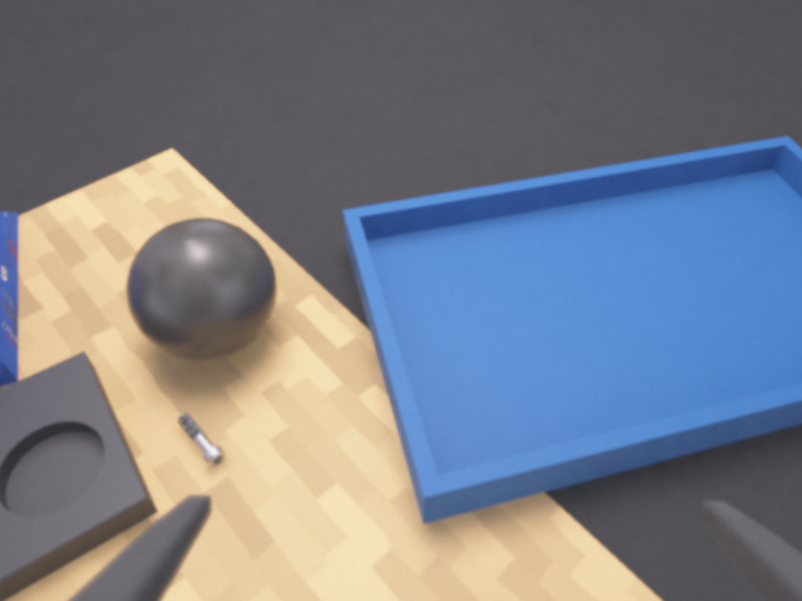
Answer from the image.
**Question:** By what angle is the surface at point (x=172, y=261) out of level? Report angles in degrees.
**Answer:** Around 22 degrees

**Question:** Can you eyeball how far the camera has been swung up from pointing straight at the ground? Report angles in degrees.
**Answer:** Around 40 degrees

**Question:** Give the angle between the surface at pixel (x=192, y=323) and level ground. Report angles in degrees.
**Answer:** Around 67 degrees

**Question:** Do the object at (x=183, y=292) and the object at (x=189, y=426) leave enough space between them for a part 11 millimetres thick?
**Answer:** Yes

